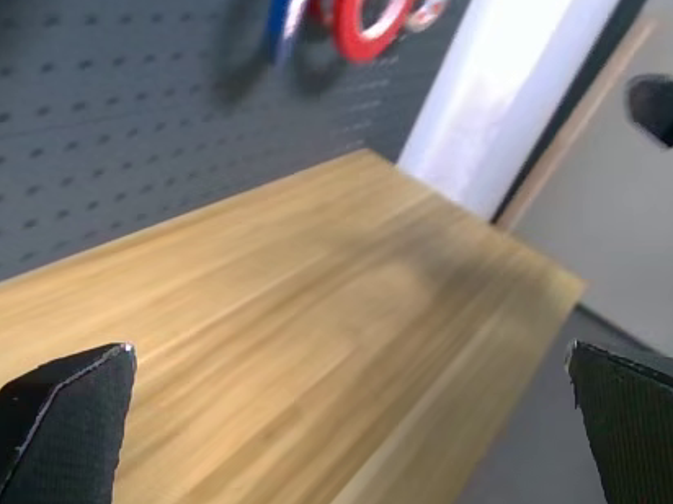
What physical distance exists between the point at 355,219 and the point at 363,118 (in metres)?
0.158

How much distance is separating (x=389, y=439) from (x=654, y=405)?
33.1 cm

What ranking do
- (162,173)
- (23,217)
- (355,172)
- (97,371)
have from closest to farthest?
(97,371), (23,217), (162,173), (355,172)

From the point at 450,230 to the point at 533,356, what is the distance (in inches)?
7.24

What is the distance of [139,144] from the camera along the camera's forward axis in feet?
1.369

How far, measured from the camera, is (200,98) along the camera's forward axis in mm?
445

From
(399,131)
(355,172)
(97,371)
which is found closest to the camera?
(97,371)

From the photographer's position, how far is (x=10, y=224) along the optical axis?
0.359 metres

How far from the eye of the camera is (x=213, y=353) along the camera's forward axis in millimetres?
398

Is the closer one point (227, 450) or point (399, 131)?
point (227, 450)

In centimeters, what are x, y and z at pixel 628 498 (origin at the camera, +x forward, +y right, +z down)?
(8.6, 3.9, 3.3)

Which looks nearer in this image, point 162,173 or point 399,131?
point 162,173

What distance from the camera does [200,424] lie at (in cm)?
34.9

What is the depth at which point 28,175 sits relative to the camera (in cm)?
34.9

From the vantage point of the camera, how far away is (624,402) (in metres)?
0.089

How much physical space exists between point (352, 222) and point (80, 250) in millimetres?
264

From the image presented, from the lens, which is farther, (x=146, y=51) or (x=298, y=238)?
(x=298, y=238)

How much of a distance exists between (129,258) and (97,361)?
1.224 feet

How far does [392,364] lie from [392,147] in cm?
45.1

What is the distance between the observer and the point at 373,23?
537 mm

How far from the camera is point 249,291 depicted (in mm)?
464

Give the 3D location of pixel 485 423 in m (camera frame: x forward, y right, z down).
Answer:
(0.447, 0.103, 0.120)

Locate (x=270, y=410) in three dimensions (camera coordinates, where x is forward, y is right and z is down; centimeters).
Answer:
(37.8, -4.1, 9.6)
